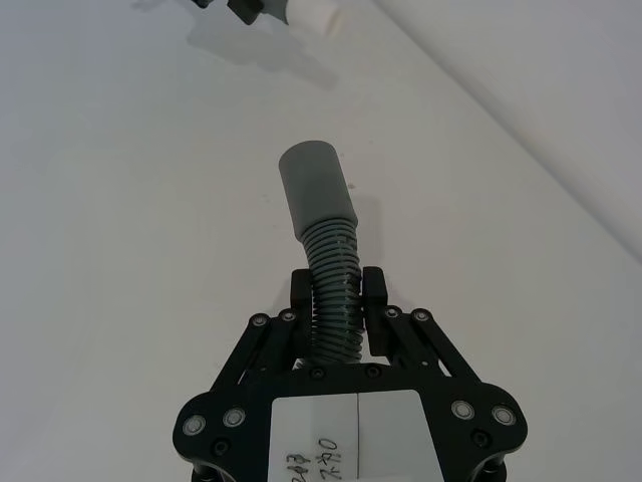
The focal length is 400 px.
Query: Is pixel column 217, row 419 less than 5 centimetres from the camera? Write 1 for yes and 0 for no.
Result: 0
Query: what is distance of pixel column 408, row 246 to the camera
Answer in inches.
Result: 10.2 inches.
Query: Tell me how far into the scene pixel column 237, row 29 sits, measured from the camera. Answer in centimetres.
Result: 33.1 centimetres.
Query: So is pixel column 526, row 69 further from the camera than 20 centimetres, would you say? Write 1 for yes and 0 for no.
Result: 1
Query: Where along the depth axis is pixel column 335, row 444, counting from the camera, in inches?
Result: 3.8 inches.
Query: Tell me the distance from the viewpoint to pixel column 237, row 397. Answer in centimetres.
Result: 11.0 centimetres.
